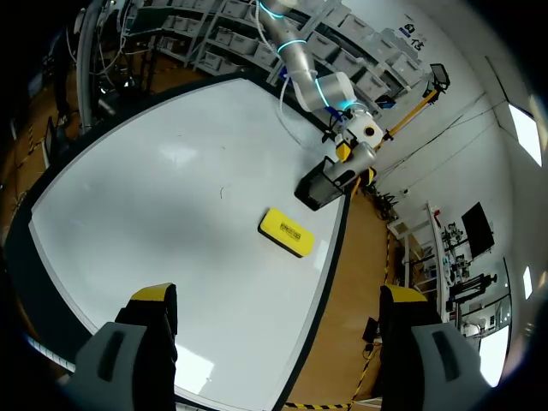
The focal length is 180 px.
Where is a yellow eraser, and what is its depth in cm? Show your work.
Position in the image: (276, 226)
Opposite edges: (263, 217), (312, 249)
Size in the image = sqrt((312 - 263)^2 + (249 - 217)^2) = 59 px
Physical size ≈ 11.3 cm
Depth = focal length * physical size / size in the image = 180 * 11.3 / 59 = 34.5 cm
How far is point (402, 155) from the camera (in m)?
2.04
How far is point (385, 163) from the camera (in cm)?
223.9
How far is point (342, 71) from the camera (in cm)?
135.2
